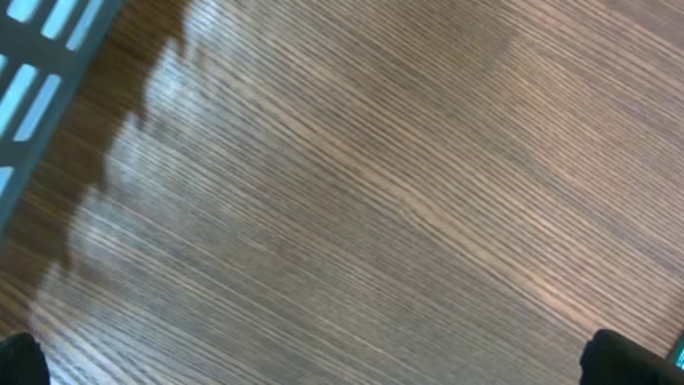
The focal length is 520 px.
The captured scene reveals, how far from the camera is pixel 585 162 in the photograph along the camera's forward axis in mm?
247

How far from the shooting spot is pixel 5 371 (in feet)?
0.26

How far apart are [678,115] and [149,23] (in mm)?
252

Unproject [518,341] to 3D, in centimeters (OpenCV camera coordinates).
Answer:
(8.2, 7.0, 24.8)

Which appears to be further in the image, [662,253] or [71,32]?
[662,253]

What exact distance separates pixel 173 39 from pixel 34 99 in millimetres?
66

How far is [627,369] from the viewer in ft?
0.25

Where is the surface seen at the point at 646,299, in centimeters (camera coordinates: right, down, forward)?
(14.3, 5.0, 25.1)

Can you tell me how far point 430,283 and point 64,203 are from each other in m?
0.17

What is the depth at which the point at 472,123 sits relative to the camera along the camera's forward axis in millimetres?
244

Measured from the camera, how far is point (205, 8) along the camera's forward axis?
0.771 feet

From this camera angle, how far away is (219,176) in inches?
9.35

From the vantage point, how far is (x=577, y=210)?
0.25 m

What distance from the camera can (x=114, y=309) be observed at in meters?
0.24

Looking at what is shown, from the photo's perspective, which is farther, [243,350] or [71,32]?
[243,350]

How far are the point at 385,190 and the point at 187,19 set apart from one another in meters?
0.12

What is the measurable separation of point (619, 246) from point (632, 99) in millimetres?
69

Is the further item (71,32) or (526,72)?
(526,72)

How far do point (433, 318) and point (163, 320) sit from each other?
0.12 metres

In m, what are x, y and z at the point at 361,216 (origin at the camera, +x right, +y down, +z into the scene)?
(0.009, 0.011, 0.242)

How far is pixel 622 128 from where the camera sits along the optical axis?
0.814ft
